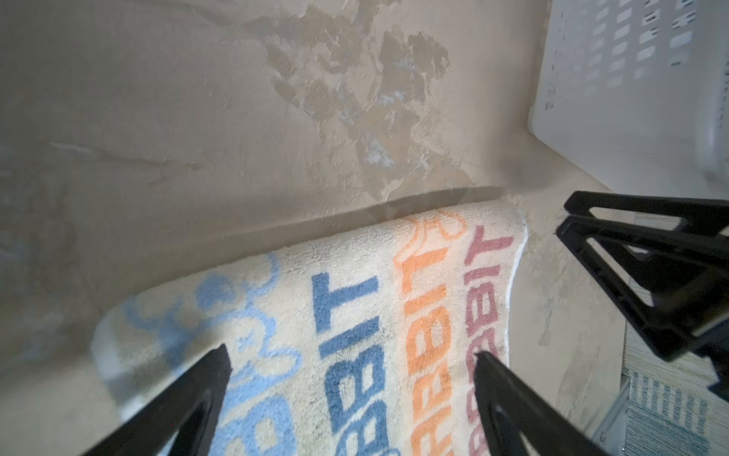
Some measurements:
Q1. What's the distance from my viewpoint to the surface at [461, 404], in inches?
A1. 8.1in

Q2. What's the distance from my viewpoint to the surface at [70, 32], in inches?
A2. 3.4in

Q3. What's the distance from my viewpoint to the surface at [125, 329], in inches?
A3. 3.9in

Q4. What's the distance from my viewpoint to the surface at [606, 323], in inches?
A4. 16.0in

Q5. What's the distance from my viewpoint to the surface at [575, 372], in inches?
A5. 14.0in

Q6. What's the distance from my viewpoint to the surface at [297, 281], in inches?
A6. 5.0in

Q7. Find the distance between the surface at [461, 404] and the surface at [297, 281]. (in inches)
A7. 7.1in

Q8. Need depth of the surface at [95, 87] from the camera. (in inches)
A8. 3.6in

